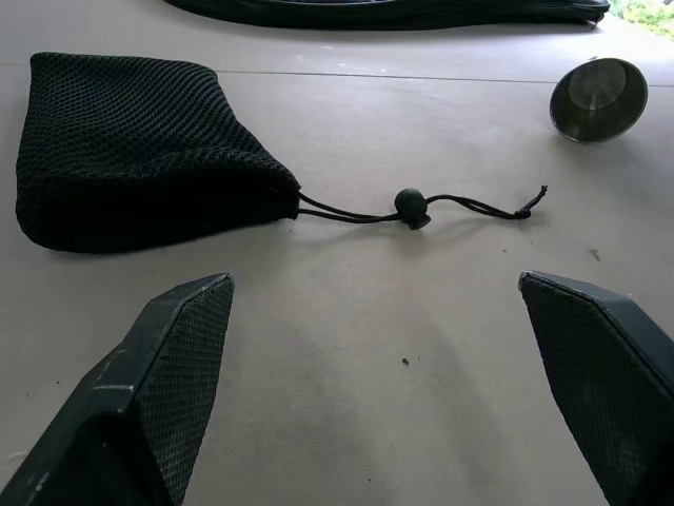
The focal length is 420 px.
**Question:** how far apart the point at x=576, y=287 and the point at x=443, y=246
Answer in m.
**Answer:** 0.098 m

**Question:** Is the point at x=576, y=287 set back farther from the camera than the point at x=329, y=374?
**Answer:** no

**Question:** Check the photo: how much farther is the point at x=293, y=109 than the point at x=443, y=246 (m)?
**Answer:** 0.069 m

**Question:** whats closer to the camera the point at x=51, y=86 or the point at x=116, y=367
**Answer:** the point at x=116, y=367

